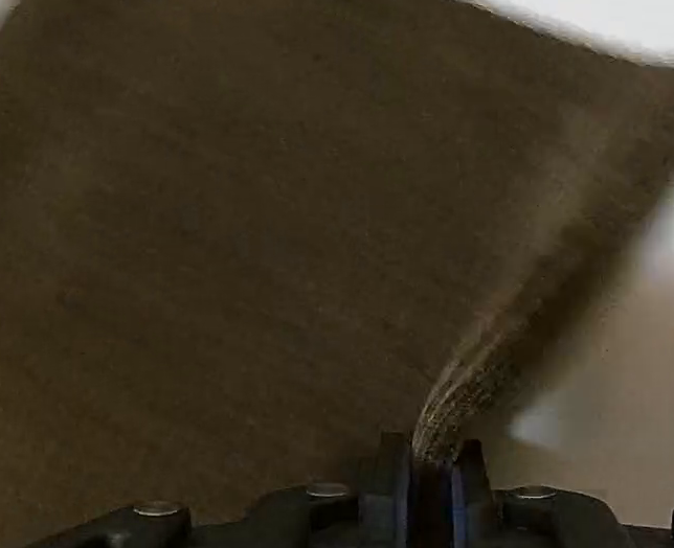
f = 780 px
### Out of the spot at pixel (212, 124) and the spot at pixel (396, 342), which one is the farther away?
spot at pixel (212, 124)

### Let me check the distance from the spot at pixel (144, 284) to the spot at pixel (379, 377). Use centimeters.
5.6

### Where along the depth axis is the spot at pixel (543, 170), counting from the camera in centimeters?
16.3

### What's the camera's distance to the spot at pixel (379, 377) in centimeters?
15.5

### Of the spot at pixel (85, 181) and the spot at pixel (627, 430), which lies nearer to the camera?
spot at pixel (627, 430)

